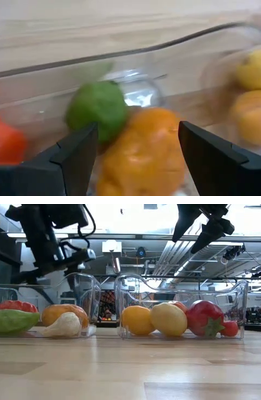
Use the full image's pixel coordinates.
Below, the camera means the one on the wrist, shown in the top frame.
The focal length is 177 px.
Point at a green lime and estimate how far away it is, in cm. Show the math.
Location: (97, 109)
Edges: (73, 96), (125, 120)
Size in the image = √((125 − 73)² + (120 − 96)²) = 57 px
True size ≈ 4.3 cm
Distance from the camera = focal length × true size ÷ size in the image = 177 × 4.3 ÷ 57 = 13.4 cm
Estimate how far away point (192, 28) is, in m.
0.21
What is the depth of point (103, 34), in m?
0.18
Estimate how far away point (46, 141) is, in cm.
16.1
